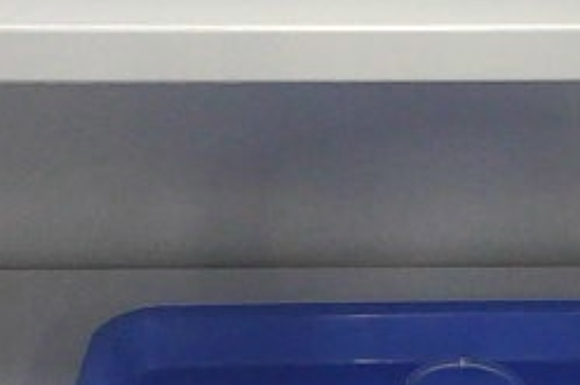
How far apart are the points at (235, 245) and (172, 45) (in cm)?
44.8
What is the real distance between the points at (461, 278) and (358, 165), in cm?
10.5
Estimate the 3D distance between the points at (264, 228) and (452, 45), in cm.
45.0
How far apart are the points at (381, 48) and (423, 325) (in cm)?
33.5
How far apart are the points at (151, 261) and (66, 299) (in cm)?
7.1
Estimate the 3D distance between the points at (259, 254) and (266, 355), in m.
0.143
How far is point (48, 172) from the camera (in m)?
0.784
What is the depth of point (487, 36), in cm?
37.6
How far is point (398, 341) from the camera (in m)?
0.692
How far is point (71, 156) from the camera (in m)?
0.779
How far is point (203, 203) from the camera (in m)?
0.801
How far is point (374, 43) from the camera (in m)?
0.378
